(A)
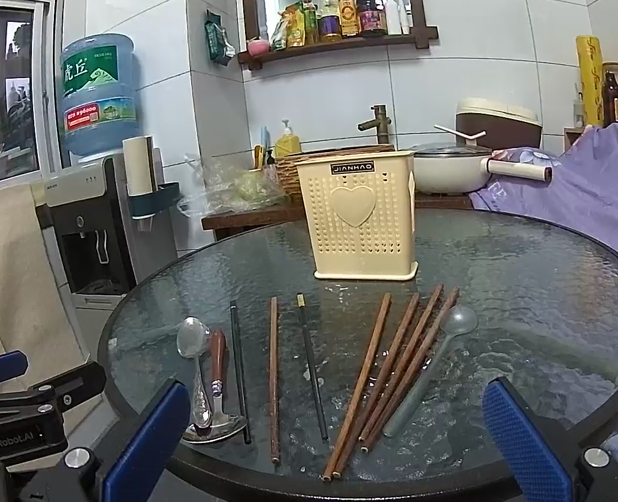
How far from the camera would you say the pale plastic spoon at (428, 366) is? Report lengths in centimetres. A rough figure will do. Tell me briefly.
27 cm from the camera.
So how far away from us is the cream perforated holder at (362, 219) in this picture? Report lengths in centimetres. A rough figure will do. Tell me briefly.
Roughly 44 cm.
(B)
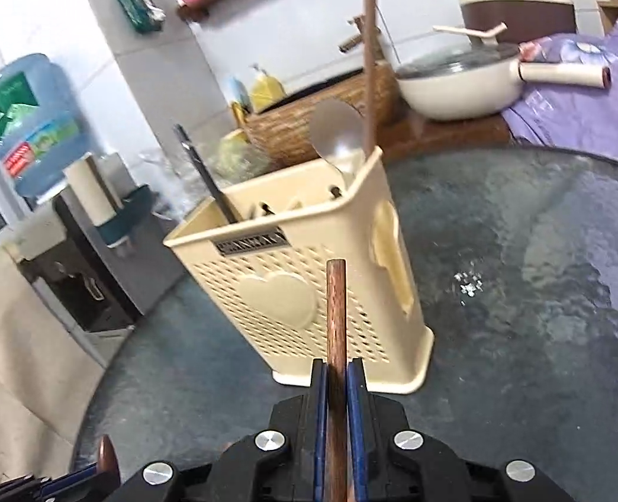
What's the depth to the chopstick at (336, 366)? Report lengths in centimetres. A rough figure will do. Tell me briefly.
Approximately 11 cm.
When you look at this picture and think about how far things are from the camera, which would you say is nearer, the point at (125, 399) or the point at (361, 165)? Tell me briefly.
Should be the point at (361, 165).
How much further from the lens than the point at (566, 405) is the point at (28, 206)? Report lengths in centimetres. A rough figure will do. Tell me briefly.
Roughly 78 cm.
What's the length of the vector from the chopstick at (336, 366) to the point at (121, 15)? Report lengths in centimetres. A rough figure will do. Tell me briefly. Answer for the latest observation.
The distance is about 111 cm.
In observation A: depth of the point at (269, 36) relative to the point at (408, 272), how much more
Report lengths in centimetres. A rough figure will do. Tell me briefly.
Estimated 89 cm.
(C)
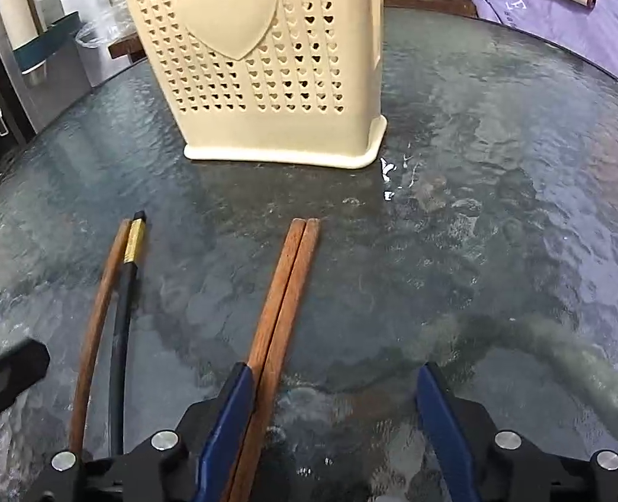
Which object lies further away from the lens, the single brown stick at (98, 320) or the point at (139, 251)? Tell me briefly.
The point at (139, 251), I'd say.
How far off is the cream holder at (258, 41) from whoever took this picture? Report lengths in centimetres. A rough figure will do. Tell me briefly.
Around 16 cm.
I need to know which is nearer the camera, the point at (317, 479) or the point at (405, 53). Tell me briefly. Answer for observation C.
the point at (317, 479)
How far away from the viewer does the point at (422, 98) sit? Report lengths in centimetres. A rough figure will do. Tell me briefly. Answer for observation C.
Somewhere near 26 cm.
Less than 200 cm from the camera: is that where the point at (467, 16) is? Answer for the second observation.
Yes.
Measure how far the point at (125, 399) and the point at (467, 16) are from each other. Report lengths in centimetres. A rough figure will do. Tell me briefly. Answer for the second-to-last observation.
Close to 104 cm.
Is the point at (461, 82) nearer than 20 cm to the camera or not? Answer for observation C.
No.
